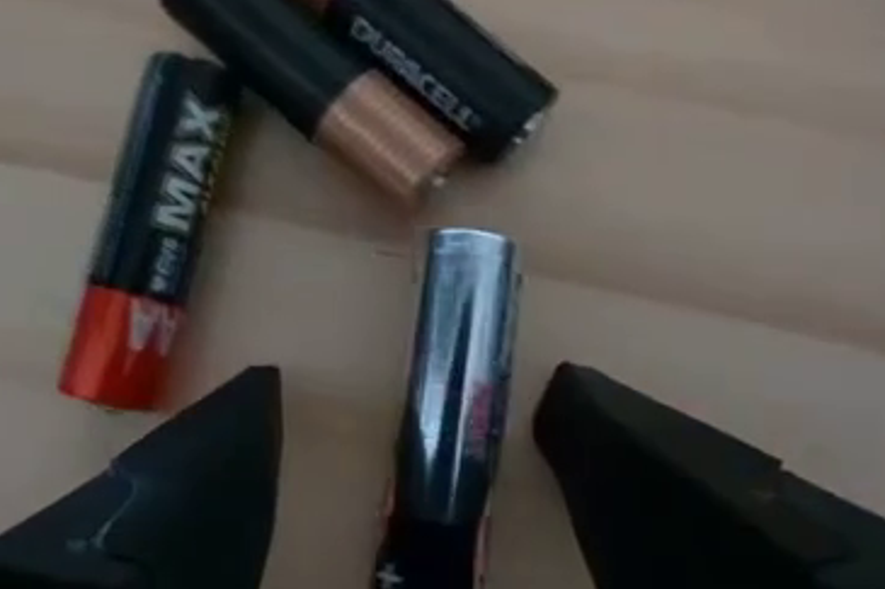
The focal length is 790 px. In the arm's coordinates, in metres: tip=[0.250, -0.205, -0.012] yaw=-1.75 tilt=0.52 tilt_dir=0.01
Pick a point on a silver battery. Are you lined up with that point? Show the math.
Silver battery: pixel (447, 420)
Going straight down, the gripper lands at: (419, 395)
Offset right in the image: about 0.004 m
Offset up in the image: about -0.003 m
Image right, in the arm's axes = (cos(yaw), sin(yaw)) = (cos(-1.75), sin(-1.75)) = (-0.178, -0.984)
Image up, in the arm's axes = (-sin(yaw), cos(yaw)) = (0.984, -0.178)
Move = offset right * image right + offset up * image up = 0.004 * (-0.178, -0.984) + (-0.003) * (0.984, -0.178) = (-0.004, -0.003) m
Goal = tip + move = (0.250, -0.205) + (-0.004, -0.003) = (0.246, -0.208) m
Length of the move = sqrt((-0.004)^2 + (-0.003)^2) = 0.005 m
Lined up (within 0.02 m)? 0.005 < 0.02, so yes
